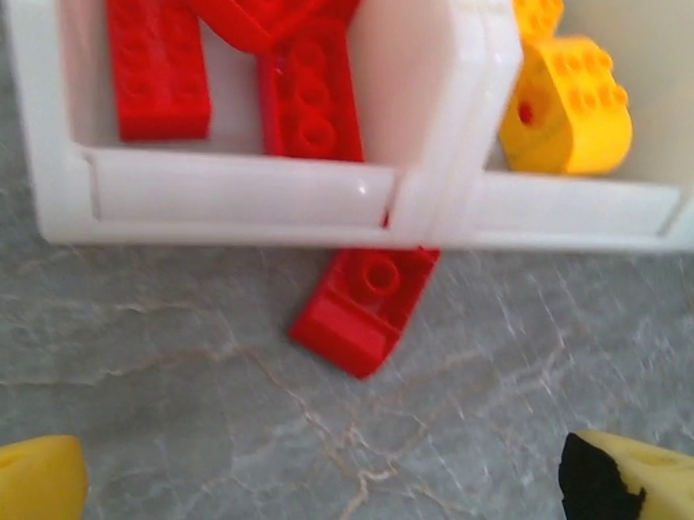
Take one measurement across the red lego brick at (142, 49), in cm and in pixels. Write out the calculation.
Actual size ≈ 3.0 cm
Opposite edges: (112, 53), (200, 43)
Size in the image = √((200 - 112)² + (53 - 43)²) = 89 px
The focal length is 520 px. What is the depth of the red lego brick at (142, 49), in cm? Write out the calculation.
Distance = focal length × actual size / size in the image = 520 × 3.0 / 89 = 17.5 cm
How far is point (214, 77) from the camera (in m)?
0.206
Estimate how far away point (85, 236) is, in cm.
15.9
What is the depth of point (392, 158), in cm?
17.8
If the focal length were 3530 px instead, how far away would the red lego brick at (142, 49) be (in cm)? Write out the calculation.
Distance = focal length × actual size / size in the image = 3530 × 3.0 / 89 = 119.0 cm
